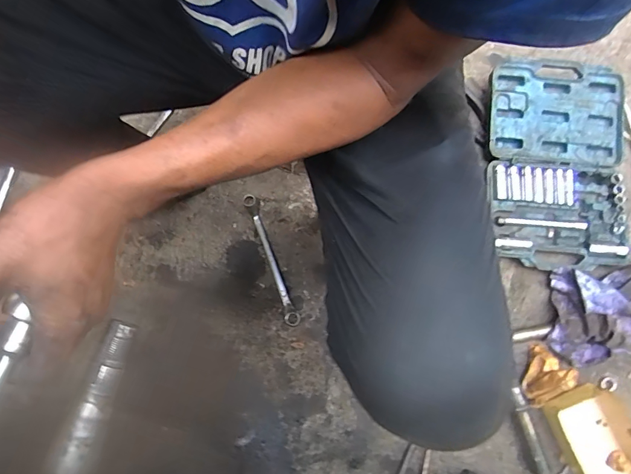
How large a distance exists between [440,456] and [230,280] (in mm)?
455

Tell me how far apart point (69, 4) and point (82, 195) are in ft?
0.779

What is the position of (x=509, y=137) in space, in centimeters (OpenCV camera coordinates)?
(35.2, -18.2, 75.1)

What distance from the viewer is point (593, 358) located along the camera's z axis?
69.0 centimetres

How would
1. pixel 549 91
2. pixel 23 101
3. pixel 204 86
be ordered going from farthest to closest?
pixel 549 91 > pixel 204 86 > pixel 23 101

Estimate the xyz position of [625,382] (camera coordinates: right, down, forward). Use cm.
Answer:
(51.3, 24.1, 69.3)

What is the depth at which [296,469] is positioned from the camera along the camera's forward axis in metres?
0.658

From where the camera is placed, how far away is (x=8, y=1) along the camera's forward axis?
325 millimetres

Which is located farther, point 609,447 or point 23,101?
point 609,447

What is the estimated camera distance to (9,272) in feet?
0.736

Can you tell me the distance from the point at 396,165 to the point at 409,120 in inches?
1.93

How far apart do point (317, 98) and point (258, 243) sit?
0.474 metres

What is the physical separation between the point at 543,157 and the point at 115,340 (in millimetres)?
752

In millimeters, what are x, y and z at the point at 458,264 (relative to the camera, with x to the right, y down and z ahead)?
(96, 19, 276)

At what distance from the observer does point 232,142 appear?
0.909ft

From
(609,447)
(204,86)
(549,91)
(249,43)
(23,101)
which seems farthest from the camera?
(549,91)

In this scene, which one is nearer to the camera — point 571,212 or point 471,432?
point 471,432

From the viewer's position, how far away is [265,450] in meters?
0.659

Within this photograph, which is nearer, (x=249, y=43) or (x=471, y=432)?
(x=471, y=432)

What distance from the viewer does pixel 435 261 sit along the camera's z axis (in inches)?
10.86

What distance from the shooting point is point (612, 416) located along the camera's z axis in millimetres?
677

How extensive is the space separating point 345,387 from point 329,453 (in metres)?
0.108

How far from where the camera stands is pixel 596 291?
670 mm
